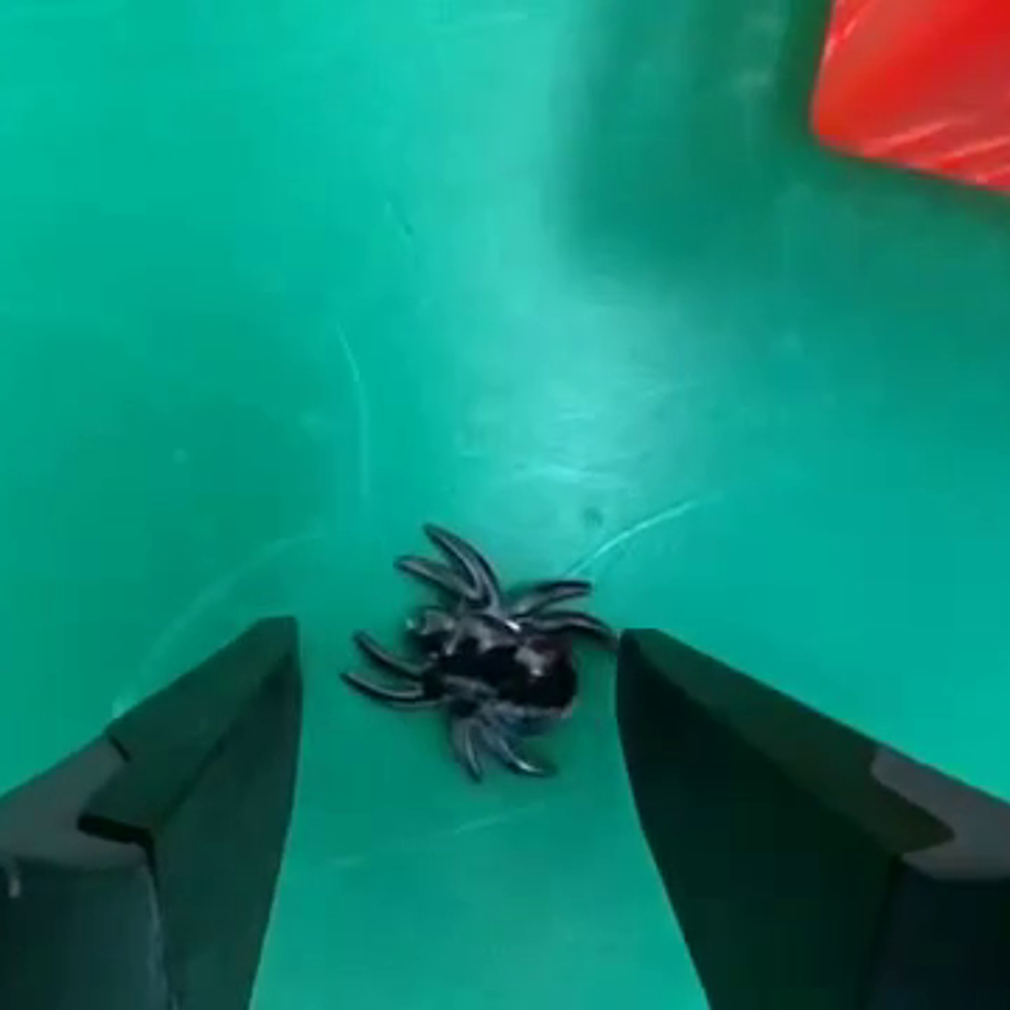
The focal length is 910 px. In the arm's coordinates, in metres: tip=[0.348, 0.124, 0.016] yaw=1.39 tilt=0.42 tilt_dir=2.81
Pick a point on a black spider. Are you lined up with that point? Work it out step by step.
Black spider: pixel (475, 666)
Where the gripper would land: (471, 663)
Offset right in the image ~ 0.001 m
Offset up in the image ~ 0.000 m
Image right, in the arm's axes = (cos(yaw), sin(yaw)) = (cos(1.39), sin(1.39)) = (0.180, 0.984)
Image up, in the arm's axes = (-sin(yaw), cos(yaw)) = (-0.984, 0.180)
Move = offset right * image right + offset up * image up = 0.001 * (0.180, 0.984) + 0.000 * (-0.984, 0.180) = (0.000, 0.001) m
Target = tip + move = (0.348, 0.124) + (0.000, 0.001) = (0.348, 0.125) m
Distance to move = sqrt(0.000**2 + 0.001**2) = 0.001 m
Lined up (within 0.02 m)? 0.001 < 0.02, so yes
